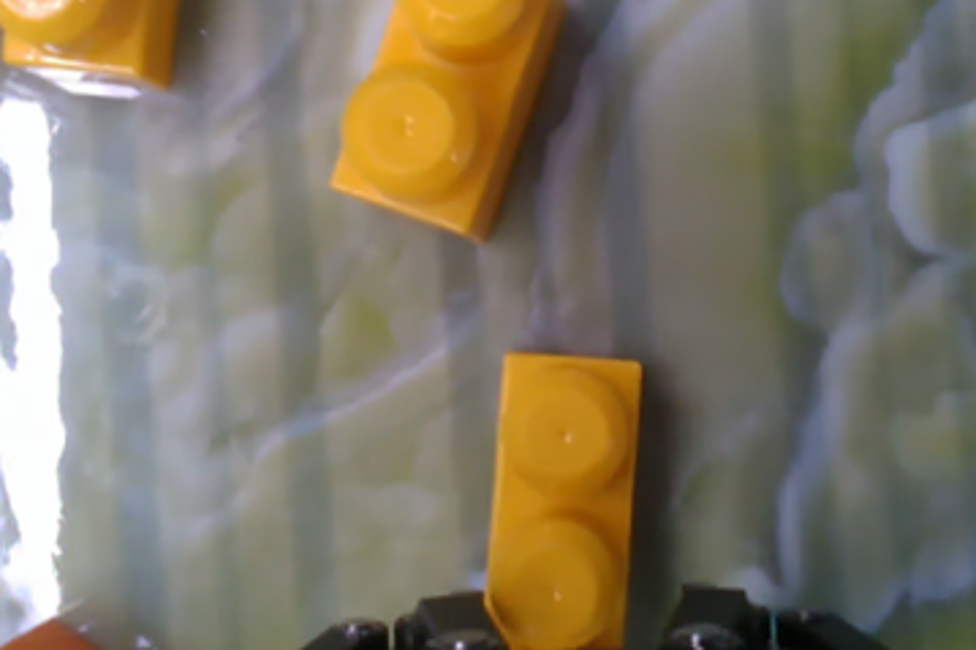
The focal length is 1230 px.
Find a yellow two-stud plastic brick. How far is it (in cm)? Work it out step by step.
Pixel: (572, 398)
Edges: (492, 504), (631, 514)
Span in the image = √((631 - 492)² + (514 - 504)²) = 139 px
Physical span ≈ 2.9 cm
Distance from the camera = focal length · physical span / span in the image = 1230 · 2.9 / 139 = 25.7 cm
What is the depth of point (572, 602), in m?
0.243
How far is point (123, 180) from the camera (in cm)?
29.3
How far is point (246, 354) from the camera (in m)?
0.292
